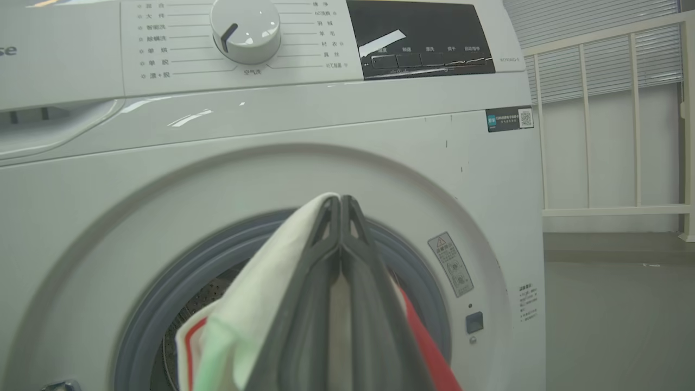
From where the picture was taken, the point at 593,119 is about 1.732 m away.
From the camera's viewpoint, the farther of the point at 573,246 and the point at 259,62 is the point at 573,246.
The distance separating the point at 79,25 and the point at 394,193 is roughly 0.296 m.
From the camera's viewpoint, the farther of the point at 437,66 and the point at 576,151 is the point at 576,151.
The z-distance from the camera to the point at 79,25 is 0.193 m.
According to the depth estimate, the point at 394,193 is 0.278 m from the camera.
